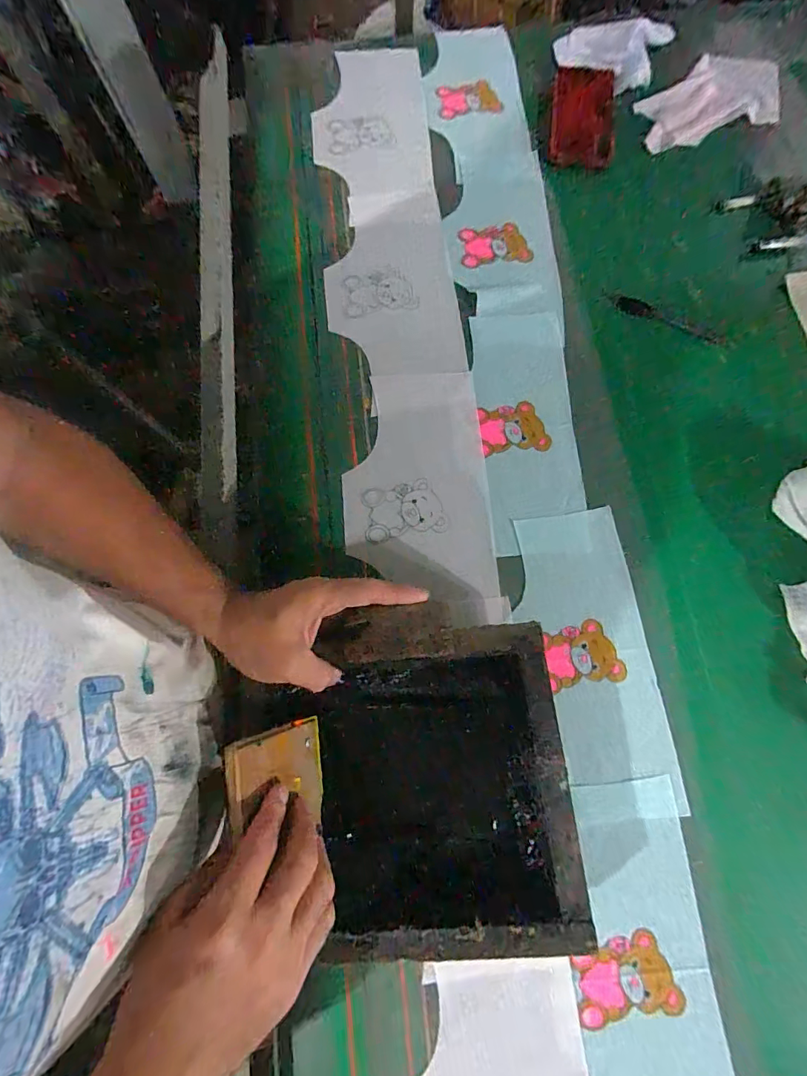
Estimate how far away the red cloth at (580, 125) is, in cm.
61.0
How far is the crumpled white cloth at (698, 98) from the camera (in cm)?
61.7
